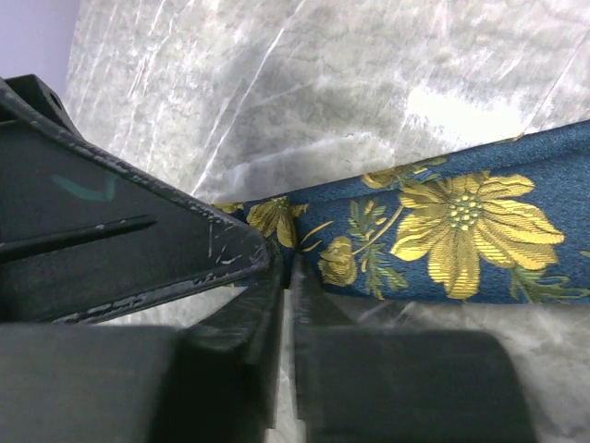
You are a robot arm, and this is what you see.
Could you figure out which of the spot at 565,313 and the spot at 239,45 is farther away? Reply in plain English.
In terms of distance to the camera, between the spot at 565,313 and the spot at 239,45 the larger belongs to the spot at 239,45.

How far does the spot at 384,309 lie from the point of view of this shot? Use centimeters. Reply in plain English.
The scene depth at the spot at 384,309 is 13.0 cm.

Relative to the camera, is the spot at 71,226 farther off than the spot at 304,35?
No

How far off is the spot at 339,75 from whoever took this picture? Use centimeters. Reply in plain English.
In this image, the depth of the spot at 339,75 is roughly 14.8 cm.

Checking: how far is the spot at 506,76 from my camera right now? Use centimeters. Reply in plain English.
The depth of the spot at 506,76 is 10.5 cm.

